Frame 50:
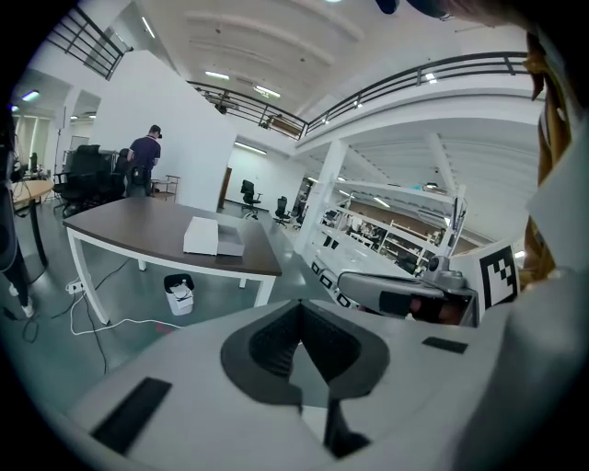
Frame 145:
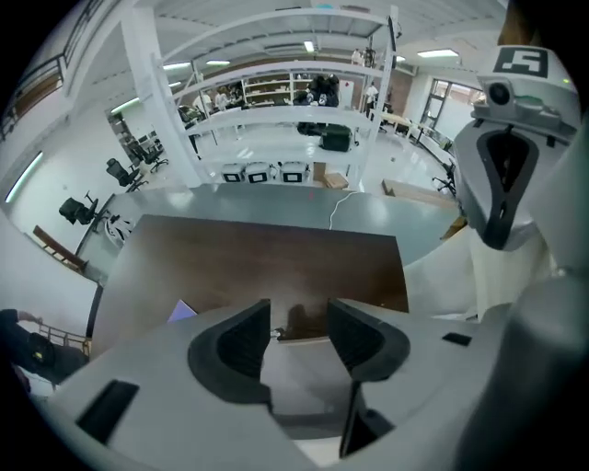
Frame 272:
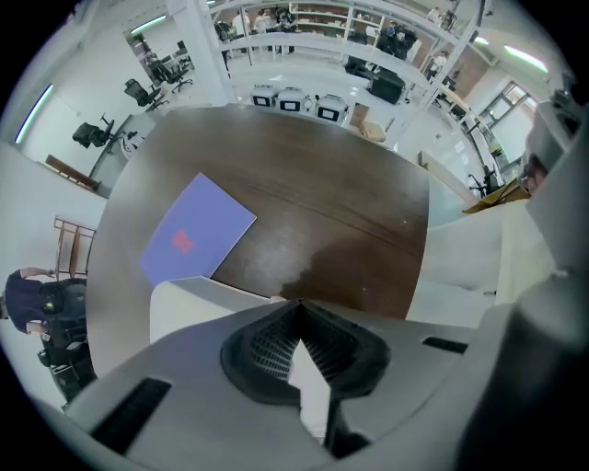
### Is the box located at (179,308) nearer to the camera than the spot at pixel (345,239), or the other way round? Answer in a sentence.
In this photo, of the spot at pixel (345,239) and the box located at (179,308), the one closer to the camera is the box located at (179,308).

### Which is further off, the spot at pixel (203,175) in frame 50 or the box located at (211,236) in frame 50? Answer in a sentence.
Measured from the camera, the farther of the spot at pixel (203,175) in frame 50 and the box located at (211,236) in frame 50 is the spot at pixel (203,175) in frame 50.

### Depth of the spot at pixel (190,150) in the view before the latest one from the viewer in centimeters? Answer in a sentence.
The spot at pixel (190,150) in the view before the latest one sits 134cm from the camera.

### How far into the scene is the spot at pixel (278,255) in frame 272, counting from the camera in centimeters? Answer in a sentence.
The camera's distance to the spot at pixel (278,255) in frame 272 comes out to 19cm.

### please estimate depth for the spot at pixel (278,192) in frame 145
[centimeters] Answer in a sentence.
The camera is separated from the spot at pixel (278,192) in frame 145 by 156cm.

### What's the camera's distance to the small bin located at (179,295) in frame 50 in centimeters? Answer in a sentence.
The camera is separated from the small bin located at (179,295) in frame 50 by 78cm.

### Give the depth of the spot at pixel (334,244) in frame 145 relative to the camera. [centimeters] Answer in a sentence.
Along the camera's viewing axis, the spot at pixel (334,244) in frame 145 is 27cm out.

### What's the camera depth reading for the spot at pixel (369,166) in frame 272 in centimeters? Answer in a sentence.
Measured from the camera, the spot at pixel (369,166) in frame 272 is 22cm away.

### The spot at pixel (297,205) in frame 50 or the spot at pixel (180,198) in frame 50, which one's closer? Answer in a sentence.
Looking at the spot at pixel (180,198) in frame 50 and the spot at pixel (297,205) in frame 50, the camera sits closer to the spot at pixel (180,198) in frame 50.

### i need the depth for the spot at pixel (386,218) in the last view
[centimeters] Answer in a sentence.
The camera sees the spot at pixel (386,218) in the last view at a depth of 20cm.

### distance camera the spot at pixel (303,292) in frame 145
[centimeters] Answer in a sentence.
The spot at pixel (303,292) in frame 145 sits 22cm from the camera.

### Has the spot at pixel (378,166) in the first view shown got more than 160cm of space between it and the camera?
Yep

